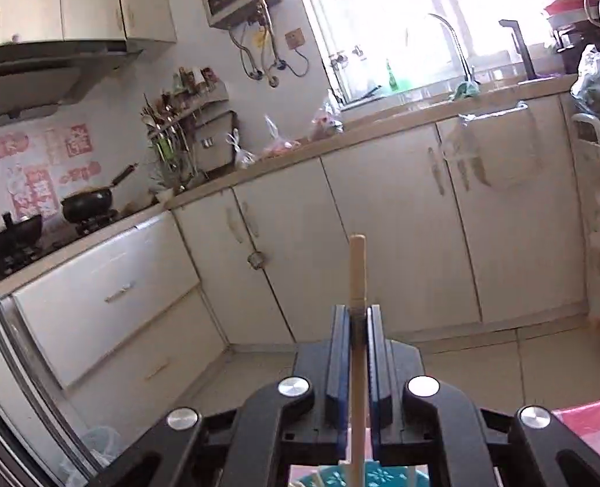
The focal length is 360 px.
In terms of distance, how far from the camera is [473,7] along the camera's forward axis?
1.17 metres

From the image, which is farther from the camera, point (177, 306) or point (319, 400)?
point (177, 306)

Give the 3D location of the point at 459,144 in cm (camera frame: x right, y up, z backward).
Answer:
(40.7, 25.8, -83.2)

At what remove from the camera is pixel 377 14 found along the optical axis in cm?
136.5

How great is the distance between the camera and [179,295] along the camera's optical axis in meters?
1.40

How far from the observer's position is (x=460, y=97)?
2.790 feet

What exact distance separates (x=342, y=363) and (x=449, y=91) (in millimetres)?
1547

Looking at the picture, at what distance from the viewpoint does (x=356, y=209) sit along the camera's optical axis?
1098 millimetres

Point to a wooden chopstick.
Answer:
[357,275]

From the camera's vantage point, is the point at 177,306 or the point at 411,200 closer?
the point at 411,200

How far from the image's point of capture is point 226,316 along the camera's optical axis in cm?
154.2

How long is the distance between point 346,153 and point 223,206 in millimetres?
517

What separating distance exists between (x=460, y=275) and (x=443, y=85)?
857 millimetres

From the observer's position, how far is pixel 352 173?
1.06m

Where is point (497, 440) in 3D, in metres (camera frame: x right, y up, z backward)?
(0.042, -0.045, -0.061)

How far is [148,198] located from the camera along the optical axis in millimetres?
1883

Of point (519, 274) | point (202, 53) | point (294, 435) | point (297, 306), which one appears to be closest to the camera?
point (294, 435)

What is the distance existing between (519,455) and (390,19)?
1.71 metres
